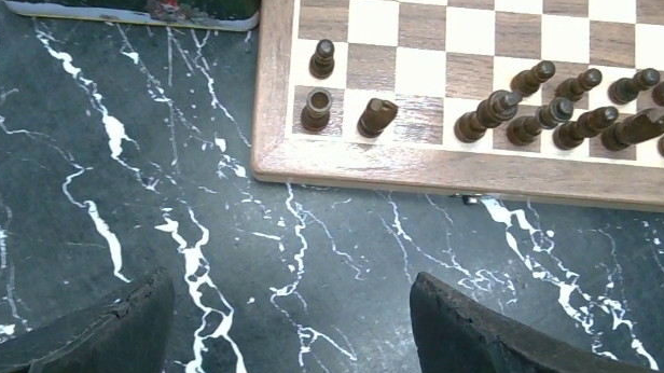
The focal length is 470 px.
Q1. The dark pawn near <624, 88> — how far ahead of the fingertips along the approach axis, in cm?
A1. about 16.1 cm

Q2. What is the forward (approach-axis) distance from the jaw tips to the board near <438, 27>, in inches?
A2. about 7.7 in

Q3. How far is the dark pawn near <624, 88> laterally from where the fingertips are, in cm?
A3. 20.1 cm to the right

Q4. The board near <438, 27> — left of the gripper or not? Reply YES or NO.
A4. NO

